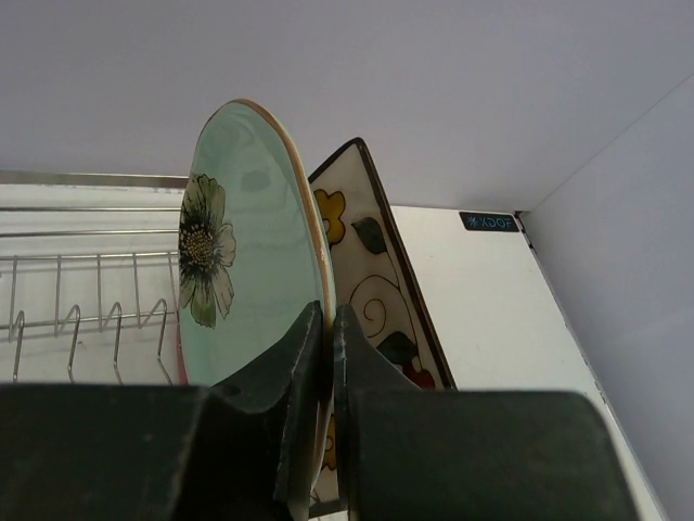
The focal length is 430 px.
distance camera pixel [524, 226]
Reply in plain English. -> The camera is separated from pixel [524, 226] by 28.4 in.
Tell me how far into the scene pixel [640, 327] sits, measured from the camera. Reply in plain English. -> The camera sees pixel [640, 327] at a depth of 22.0 in.
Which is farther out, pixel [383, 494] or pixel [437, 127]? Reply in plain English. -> In this photo, of pixel [383, 494] and pixel [437, 127], the more distant one is pixel [437, 127].
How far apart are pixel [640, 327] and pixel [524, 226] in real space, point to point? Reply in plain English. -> In the real scene, pixel [640, 327] and pixel [524, 226] are separated by 9.4 in, point to point.
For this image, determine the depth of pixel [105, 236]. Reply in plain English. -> Pixel [105, 236] has a depth from the camera of 16.5 in.
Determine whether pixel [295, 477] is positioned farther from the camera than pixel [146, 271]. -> no
